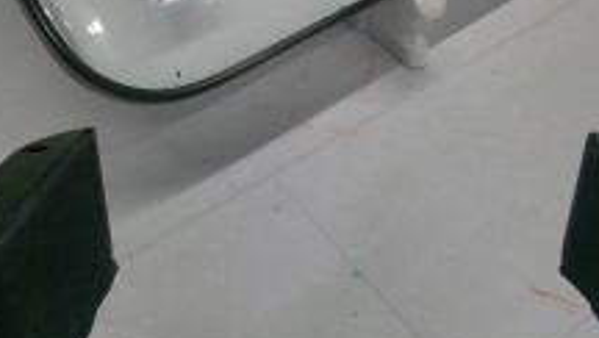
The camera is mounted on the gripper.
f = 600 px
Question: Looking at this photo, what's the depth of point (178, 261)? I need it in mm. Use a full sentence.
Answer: Looking through the camera, point (178, 261) is about 170 mm away.

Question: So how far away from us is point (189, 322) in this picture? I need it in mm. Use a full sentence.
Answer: Measured from the camera, point (189, 322) is 159 mm away.

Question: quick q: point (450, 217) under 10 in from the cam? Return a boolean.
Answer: true

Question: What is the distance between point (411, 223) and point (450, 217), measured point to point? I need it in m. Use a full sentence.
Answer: The 3D distance between point (411, 223) and point (450, 217) comes to 0.013 m.

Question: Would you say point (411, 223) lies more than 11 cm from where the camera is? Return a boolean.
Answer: true

